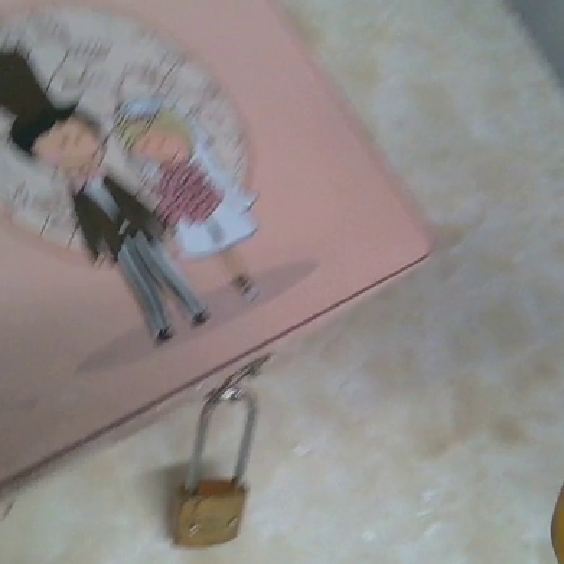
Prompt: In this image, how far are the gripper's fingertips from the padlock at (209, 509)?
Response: 152 millimeters

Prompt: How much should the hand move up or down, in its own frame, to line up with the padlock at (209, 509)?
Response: 110 millimeters down

